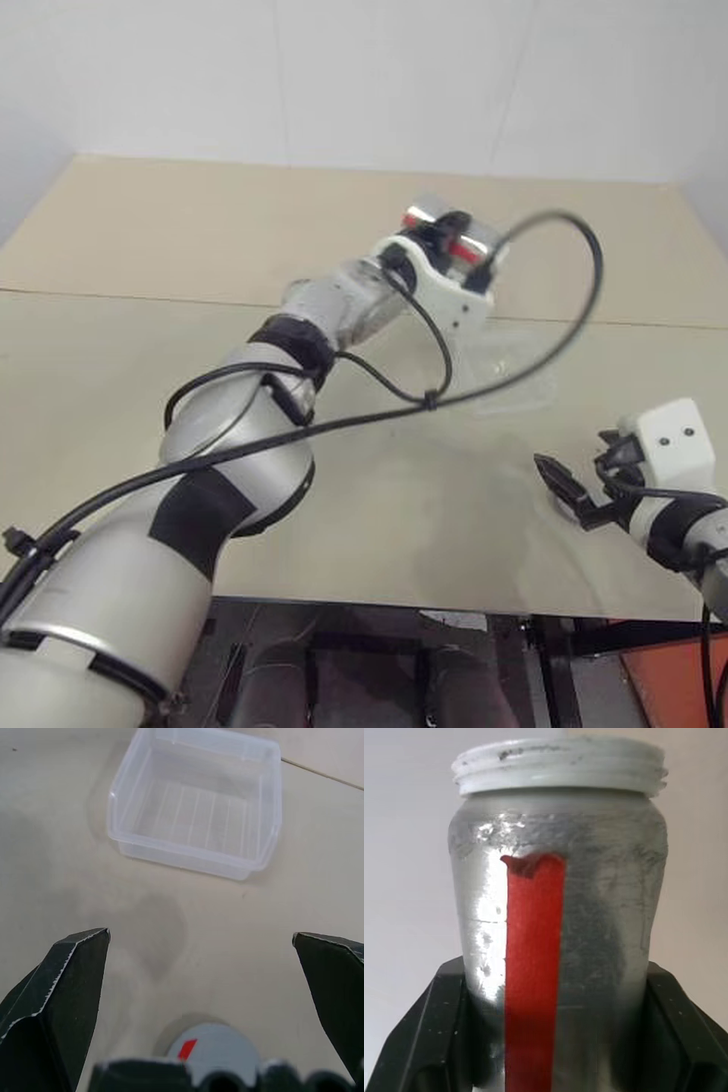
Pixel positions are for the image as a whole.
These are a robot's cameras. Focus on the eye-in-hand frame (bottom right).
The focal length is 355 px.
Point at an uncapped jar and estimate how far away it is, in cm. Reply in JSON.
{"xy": [558, 962], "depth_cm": 6.1}
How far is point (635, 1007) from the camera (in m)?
0.070
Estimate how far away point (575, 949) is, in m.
0.060
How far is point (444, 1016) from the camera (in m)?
0.065
